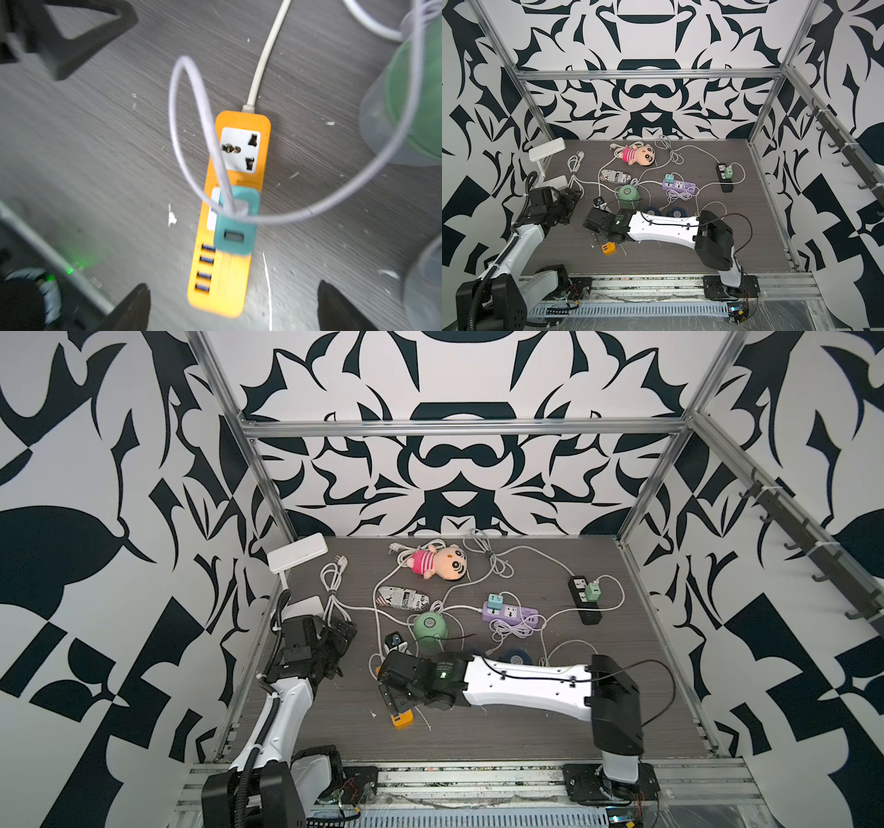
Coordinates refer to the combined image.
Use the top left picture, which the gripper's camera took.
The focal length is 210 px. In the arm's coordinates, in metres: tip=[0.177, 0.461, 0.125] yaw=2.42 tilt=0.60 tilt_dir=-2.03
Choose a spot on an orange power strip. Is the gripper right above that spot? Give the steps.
Orange power strip: pixel (224, 295)
Going straight down, the gripper lands at: (257, 244)
Gap right in the picture ≈ -0.023 m
Gap up in the picture ≈ -0.030 m
Picture right, in the arm's axes = (cos(yaw), sin(yaw)) = (cos(2.42), sin(2.42)) = (-0.751, 0.661)
Picture up, in the arm's axes = (-sin(yaw), cos(yaw)) = (-0.661, -0.751)
Move = gap right × picture right + gap up × picture up = -0.023 × (-0.751, 0.661) + (-0.030) × (-0.661, -0.751) = (0.037, 0.007) m
Target = tip + move = (0.177, 0.461) + (0.037, 0.007) = (0.214, 0.468) m
Distance to move = √(0.037² + 0.007²) = 0.038 m
Lined up (within 0.02 m)? 0.038 ≥ 0.02, so no
